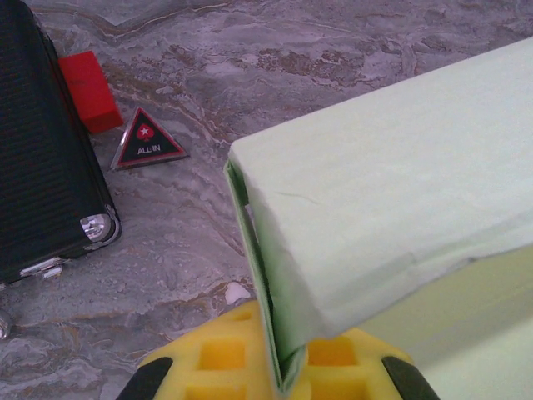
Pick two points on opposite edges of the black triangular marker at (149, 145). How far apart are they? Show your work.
Actual size ~ 4.7 cm
Opposite edges: (129, 167), (164, 130)
Apparent size = sqrt((164 - 129)**2 + (167 - 130)**2) = 51 px
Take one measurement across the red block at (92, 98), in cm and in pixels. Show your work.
Actual size ~ 6.7 cm
Opposite edges: (74, 55), (106, 130)
Apparent size = sqrt((106 - 74)**2 + (130 - 55)**2) = 82 px
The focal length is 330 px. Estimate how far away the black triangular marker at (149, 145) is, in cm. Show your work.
Depth = focal length * actual size / apparent size = 330 * 4.7 / 51 = 30.4 cm
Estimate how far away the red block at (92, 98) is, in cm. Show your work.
Depth = focal length * actual size / apparent size = 330 * 6.7 / 82 = 27.0 cm
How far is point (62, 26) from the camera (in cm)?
31.1
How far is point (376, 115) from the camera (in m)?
0.089
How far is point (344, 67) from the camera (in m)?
0.359
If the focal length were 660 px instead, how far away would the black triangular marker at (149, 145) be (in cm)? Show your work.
Depth = focal length * actual size / apparent size = 660 * 4.7 / 51 = 60.8 cm
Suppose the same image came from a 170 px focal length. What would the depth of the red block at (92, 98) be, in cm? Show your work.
Depth = focal length * actual size / apparent size = 170 * 6.7 / 82 = 13.9 cm
